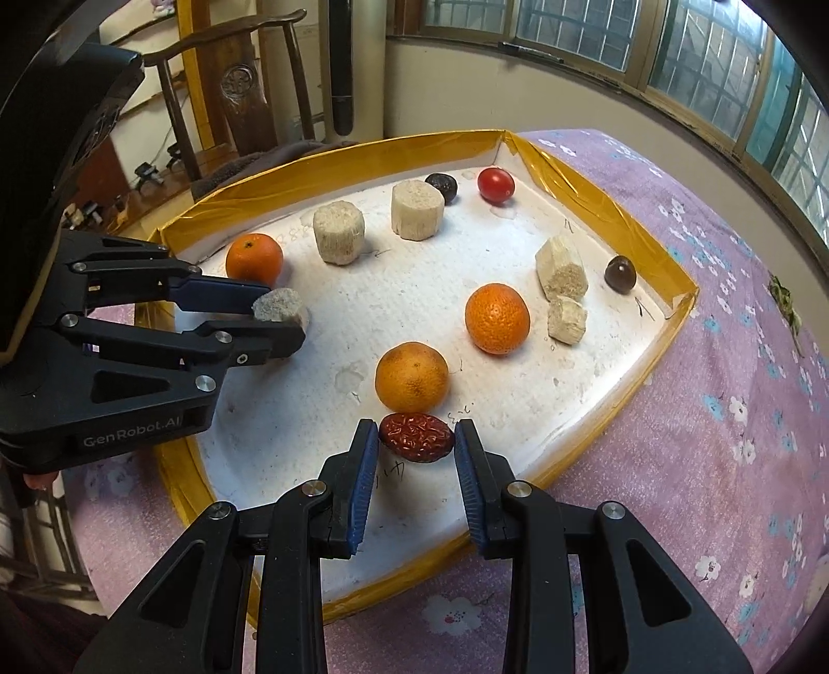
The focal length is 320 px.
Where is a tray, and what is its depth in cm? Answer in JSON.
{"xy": [539, 403], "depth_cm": 15.0}
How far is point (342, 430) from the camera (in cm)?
13.6
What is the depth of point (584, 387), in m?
0.157
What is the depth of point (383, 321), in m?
0.168
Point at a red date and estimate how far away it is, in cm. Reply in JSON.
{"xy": [421, 438], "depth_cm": 11.5}
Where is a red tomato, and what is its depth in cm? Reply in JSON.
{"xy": [496, 185], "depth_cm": 21.9}
